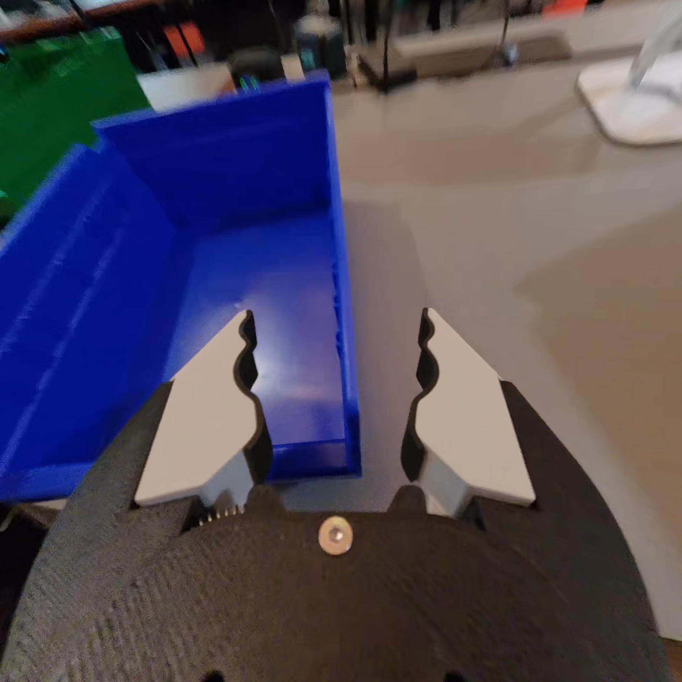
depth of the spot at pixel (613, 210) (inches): 9.7
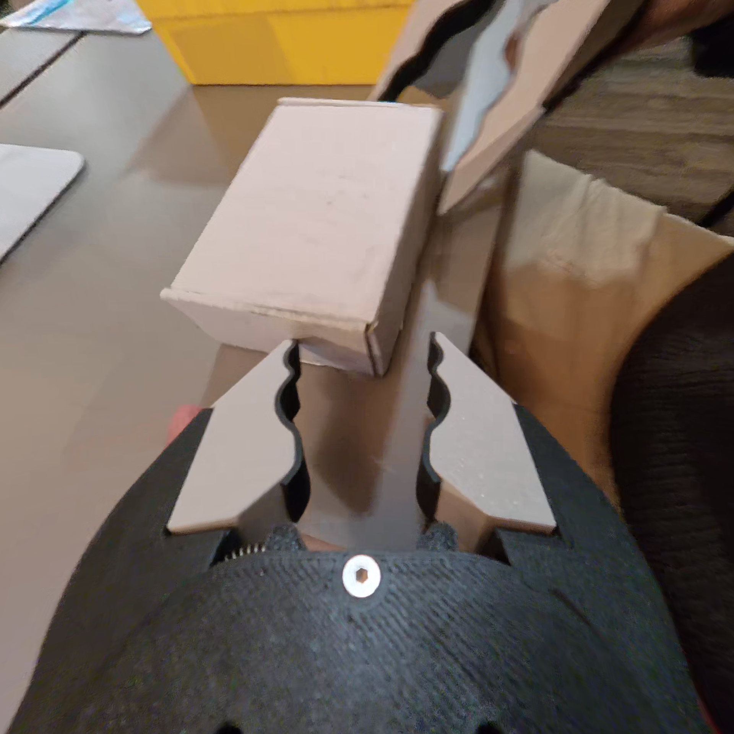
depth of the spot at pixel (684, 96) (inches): 49.3
